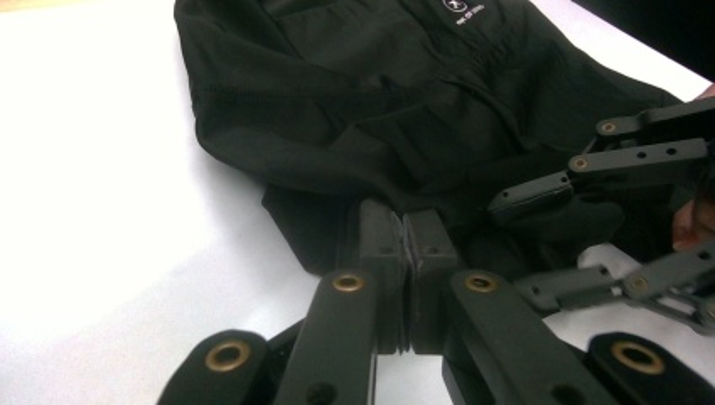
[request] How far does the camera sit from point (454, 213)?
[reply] It's roughly 16.8 centimeters from the lens.
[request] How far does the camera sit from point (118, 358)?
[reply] It's roughly 12.7 centimeters from the lens.
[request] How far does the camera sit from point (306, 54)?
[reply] It's roughly 24.6 centimeters from the lens.
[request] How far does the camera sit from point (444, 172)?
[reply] It's roughly 18.0 centimeters from the lens.
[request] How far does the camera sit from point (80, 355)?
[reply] It's roughly 12.5 centimeters from the lens.
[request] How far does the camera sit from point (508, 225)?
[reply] It's roughly 17.9 centimeters from the lens.
